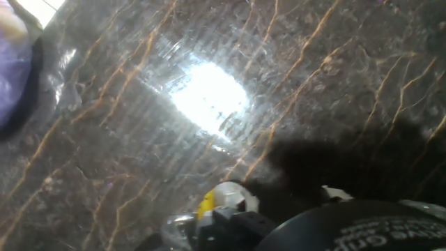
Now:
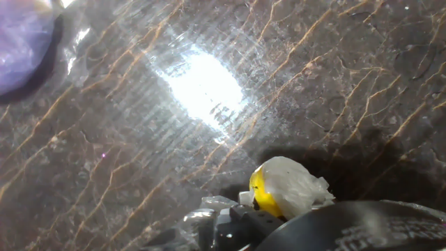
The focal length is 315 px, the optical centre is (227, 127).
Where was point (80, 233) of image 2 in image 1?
out of view
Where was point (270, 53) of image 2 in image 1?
[281, 51]
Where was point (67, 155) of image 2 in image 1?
[65, 197]
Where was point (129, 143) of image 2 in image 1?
[133, 175]
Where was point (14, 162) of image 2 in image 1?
[7, 211]
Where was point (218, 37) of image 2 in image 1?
[218, 41]
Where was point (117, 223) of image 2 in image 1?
out of view
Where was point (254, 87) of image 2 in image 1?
[266, 93]
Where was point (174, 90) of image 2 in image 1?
[176, 107]
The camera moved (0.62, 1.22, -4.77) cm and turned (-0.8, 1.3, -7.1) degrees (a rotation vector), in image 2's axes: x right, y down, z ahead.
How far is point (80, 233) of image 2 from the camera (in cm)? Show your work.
Same point in image 1: out of view, so can't triangulate
Depth ≈ 36.6 cm
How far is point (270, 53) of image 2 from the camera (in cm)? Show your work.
Same point in image 1: (281, 51)
Lens distortion: small
Without the rotation = (281, 51) rotated by (0.8, -1.3, 7.1) degrees = (283, 53)
Shift in x = 283 − 270 = 13 px
Pixels from centre = 283 − 227 = 56 px
Depth = (focal length × move right − pixels from centre × move ahead) ÷ shift = (315 × 0.62 − 56 × (-4.77)) ÷ 13 = (195.3 − (-267.12)) ÷ 13 = 462.42 ÷ 13 = 35.6 cm
